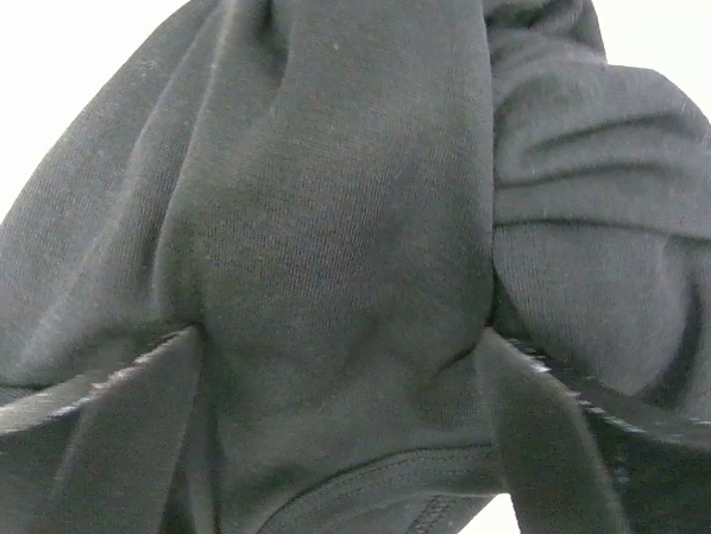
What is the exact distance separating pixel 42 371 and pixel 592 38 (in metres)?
0.18

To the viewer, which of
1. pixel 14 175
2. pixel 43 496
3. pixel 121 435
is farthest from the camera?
pixel 14 175

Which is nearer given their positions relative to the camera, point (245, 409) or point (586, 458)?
point (586, 458)

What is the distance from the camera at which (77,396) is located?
3.41 inches

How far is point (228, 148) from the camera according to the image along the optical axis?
0.362 feet

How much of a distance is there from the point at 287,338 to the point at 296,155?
0.04m

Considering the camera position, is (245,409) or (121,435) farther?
(245,409)

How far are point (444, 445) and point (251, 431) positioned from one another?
0.175 ft

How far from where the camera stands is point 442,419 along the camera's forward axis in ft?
0.41

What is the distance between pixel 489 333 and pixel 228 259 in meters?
0.07

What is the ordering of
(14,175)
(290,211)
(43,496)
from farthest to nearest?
(14,175)
(290,211)
(43,496)

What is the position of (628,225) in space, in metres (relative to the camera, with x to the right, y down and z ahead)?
(0.062, -0.009, 0.107)

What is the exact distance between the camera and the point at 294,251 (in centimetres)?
11.1

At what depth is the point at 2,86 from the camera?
136mm

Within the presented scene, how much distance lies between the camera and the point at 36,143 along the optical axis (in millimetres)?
145

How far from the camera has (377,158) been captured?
0.352 ft

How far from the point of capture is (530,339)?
115 millimetres

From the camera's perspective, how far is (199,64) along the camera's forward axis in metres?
0.12

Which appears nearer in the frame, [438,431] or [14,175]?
[438,431]

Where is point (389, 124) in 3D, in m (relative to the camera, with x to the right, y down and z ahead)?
(0.008, -0.033, 0.107)

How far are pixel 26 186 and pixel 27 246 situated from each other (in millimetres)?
17

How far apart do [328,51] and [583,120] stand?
0.06 m

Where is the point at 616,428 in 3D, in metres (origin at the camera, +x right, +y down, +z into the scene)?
(0.041, 0.025, 0.072)
